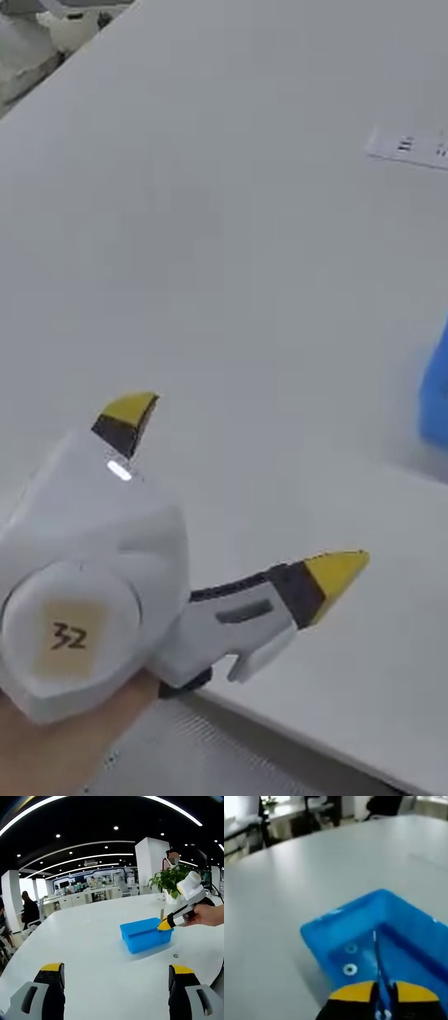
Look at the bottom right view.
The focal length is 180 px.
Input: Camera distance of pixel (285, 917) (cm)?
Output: about 30.5 centimeters
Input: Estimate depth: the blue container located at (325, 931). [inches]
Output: about 8.5 inches
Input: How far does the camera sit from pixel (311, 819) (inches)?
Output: about 74.5 inches
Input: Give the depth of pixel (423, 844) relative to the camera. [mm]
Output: about 507 millimeters
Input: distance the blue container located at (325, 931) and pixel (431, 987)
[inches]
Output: about 5.4 inches
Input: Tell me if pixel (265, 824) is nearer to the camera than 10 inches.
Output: no
